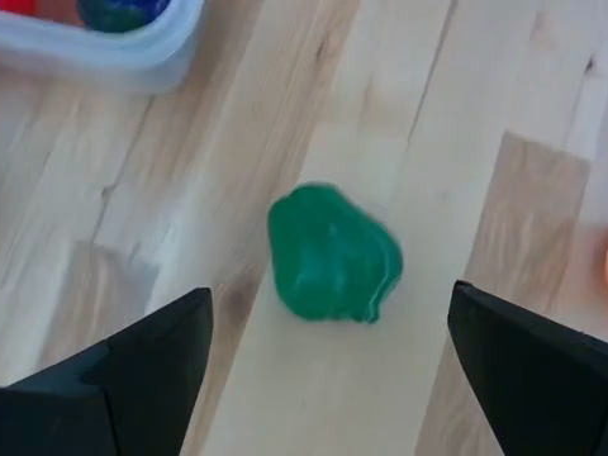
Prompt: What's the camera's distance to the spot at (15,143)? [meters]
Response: 0.180 meters

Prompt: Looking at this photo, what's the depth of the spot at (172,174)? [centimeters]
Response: 18.5 centimeters

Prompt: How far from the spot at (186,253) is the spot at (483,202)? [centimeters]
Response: 14.0 centimeters

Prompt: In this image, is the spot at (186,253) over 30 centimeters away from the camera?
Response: nope

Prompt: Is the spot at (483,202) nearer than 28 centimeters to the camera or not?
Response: yep

